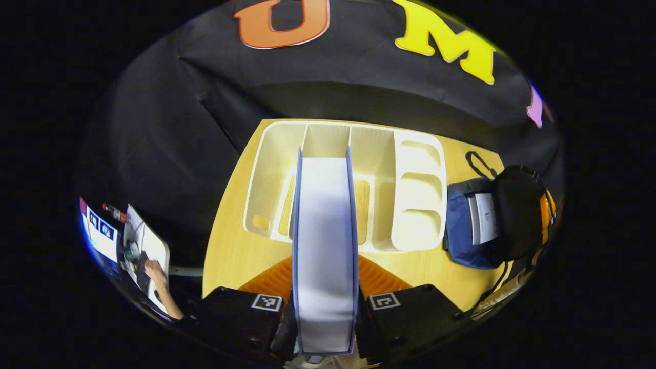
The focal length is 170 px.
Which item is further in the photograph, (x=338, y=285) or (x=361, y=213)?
(x=361, y=213)

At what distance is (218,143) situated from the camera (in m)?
0.594

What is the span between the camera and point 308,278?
0.304ft

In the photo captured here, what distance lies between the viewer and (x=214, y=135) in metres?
0.555

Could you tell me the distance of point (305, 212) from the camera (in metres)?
0.119

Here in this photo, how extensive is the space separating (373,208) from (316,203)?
287mm

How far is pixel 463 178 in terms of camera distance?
0.410 metres

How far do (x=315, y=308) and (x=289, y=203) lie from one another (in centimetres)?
33.9

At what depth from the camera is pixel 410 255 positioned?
1.061ft

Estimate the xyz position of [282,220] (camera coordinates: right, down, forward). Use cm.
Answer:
(-10.8, 9.3, 37.8)

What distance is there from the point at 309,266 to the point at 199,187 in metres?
0.776

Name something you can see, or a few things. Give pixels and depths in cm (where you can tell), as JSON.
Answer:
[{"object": "dark blue schoolbag", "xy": [464, 241]}, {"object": "blue-covered book", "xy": [325, 241], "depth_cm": 10.8}, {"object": "white plastic bookshelf", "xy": [417, 195], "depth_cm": 25.2}]

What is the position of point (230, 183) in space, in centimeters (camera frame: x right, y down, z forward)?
(-30.0, -1.0, 44.5)

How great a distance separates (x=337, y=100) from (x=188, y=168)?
66.4 cm

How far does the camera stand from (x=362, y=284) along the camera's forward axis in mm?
87

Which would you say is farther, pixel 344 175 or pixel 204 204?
pixel 204 204

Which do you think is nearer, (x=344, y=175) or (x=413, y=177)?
(x=344, y=175)

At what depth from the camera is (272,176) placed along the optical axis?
342 millimetres
